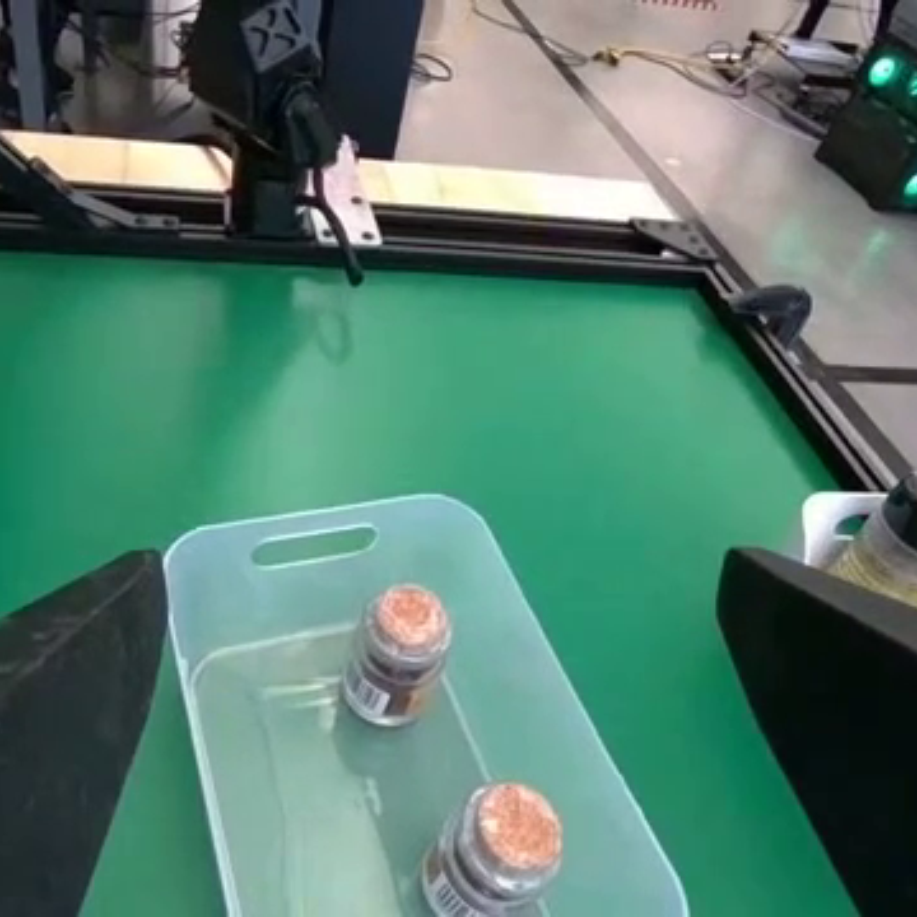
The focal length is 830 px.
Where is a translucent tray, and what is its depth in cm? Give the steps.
Position in the image: (334, 790)
Edge pixels: (198, 758), (576, 701)
Size in pixels = √((576 - 198)² + (758 - 701)²) = 382 px
Physical size ≈ 16.1 cm
Distance = focal length · physical size / size in pixels = 830 · 16.1 / 382 = 35.0 cm
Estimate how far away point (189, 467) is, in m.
0.476
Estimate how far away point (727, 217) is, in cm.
287.1
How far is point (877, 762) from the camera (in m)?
0.074
